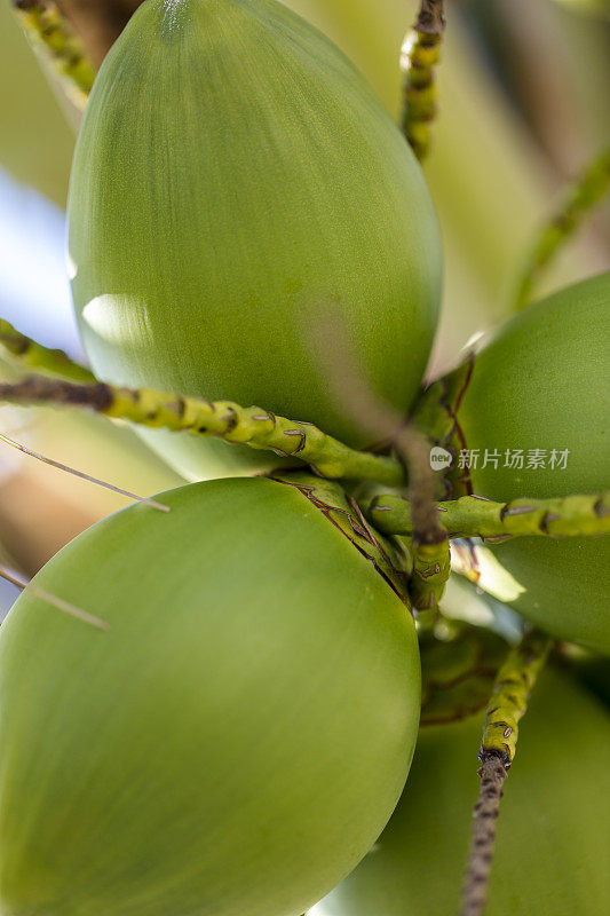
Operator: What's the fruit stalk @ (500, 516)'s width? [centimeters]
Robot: 1.6
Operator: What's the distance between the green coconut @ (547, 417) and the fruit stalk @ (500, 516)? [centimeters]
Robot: 6.8
